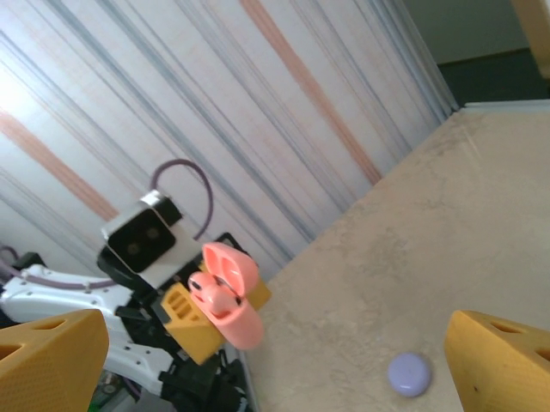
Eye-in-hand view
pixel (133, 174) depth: 72.5 cm
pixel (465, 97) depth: 257.7 cm
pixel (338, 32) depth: 75.0 cm
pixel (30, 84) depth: 64.5 cm
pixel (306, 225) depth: 84.9 cm
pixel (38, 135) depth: 66.8 cm
